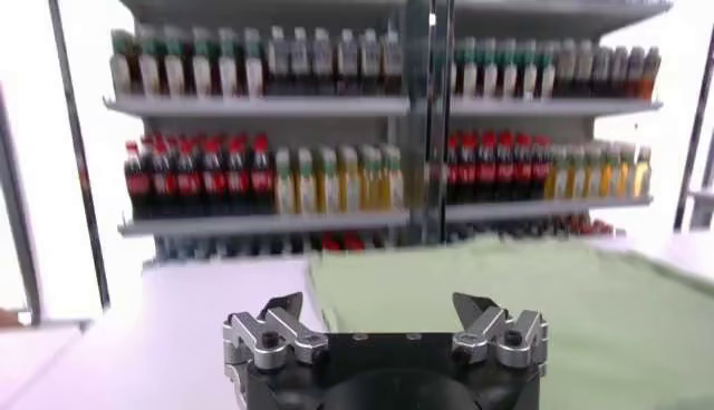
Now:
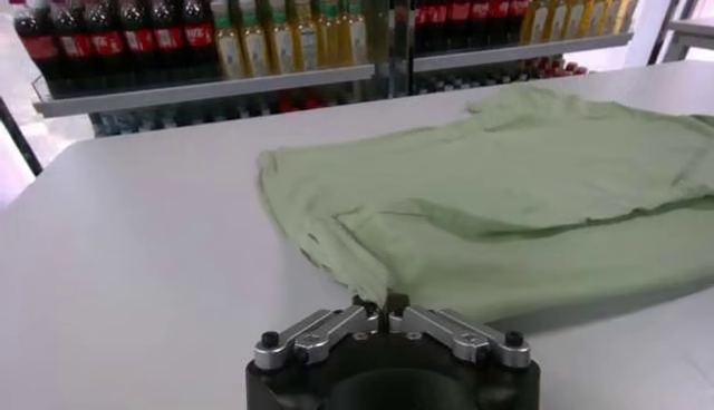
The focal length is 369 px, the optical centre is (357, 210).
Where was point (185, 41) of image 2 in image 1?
[250, 186]
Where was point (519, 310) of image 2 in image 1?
out of view
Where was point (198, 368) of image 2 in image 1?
out of view
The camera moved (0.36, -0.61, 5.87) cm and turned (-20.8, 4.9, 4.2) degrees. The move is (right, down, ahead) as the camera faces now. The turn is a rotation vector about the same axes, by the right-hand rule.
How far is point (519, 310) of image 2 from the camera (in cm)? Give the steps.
Match in image 1: out of view, so can't triangulate
Depth by eye ≈ 25.3 cm
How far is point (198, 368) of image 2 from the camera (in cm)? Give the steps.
Match in image 1: out of view, so can't triangulate
Depth by eye ≈ 23.3 cm
